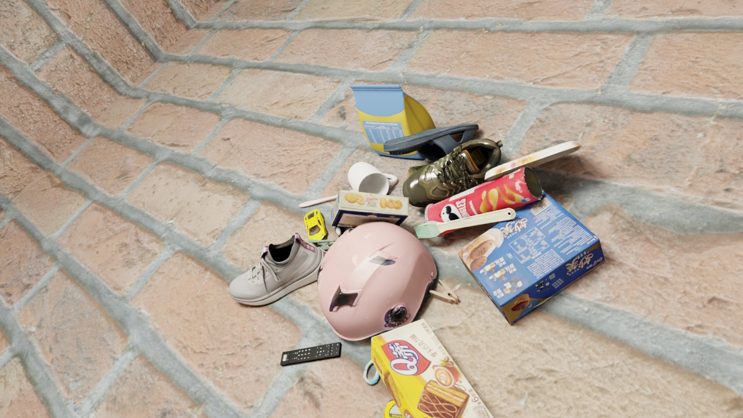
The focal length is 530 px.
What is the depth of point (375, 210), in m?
1.101
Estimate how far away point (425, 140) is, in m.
1.192
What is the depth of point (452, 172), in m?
1.071
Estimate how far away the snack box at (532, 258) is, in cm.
96.7
